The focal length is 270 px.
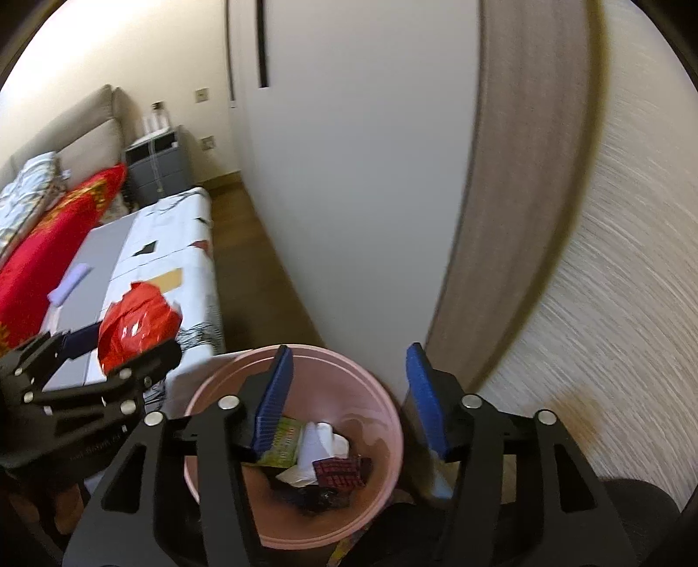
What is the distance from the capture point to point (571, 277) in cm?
9.1

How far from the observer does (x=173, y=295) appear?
355mm

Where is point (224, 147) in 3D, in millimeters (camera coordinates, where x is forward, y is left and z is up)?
(1450, 825, 914)

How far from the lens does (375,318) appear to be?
0.289 metres

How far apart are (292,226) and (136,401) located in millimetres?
478

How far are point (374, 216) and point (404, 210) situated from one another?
1.77 inches

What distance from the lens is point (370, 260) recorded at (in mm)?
254

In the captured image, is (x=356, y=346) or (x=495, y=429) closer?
(x=495, y=429)

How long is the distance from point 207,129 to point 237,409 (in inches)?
72.63

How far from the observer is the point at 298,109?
11.59 inches

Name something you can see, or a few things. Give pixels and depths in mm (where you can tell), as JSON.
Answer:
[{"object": "pink bin", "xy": [384, 405], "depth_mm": 275}, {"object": "red blanket", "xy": [48, 236]}, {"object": "dark pink patterned packet", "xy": [340, 473], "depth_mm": 329}, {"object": "wooden curved panel", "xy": [523, 196], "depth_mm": 90}]

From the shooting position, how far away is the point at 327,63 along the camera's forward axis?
7.50 inches

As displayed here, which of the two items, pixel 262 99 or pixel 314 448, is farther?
pixel 262 99

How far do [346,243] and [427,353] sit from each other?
15.1 cm

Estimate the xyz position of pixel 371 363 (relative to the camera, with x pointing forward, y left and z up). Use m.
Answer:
(0.346, -0.029, -0.102)

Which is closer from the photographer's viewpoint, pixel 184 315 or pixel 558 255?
pixel 558 255

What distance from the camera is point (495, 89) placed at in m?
0.078

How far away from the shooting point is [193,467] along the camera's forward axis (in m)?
0.210
